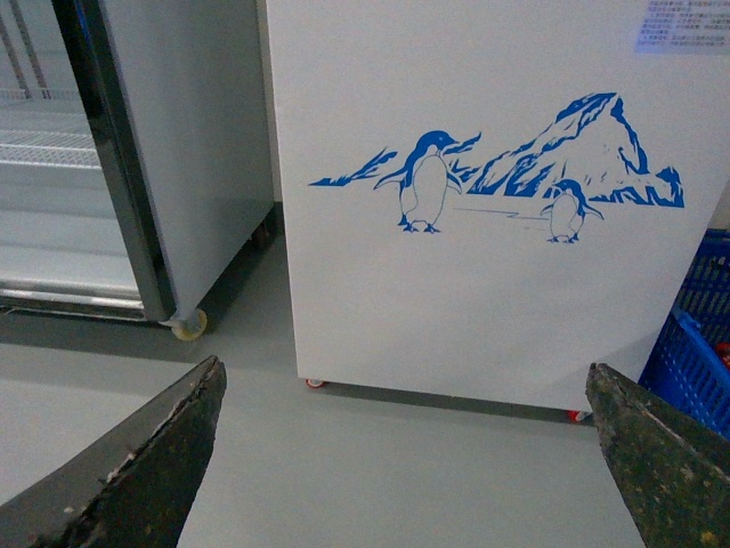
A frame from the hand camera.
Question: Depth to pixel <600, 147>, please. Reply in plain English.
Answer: The depth of pixel <600, 147> is 48.5 cm.

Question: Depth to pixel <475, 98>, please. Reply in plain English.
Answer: The depth of pixel <475, 98> is 48.0 cm.

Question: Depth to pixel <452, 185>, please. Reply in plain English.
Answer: The depth of pixel <452, 185> is 53.0 cm.

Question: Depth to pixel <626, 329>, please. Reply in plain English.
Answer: The depth of pixel <626, 329> is 59.2 cm.

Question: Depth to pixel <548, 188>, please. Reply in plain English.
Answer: The depth of pixel <548, 188> is 51.5 cm.

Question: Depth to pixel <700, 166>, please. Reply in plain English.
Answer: The depth of pixel <700, 166> is 48.0 cm.

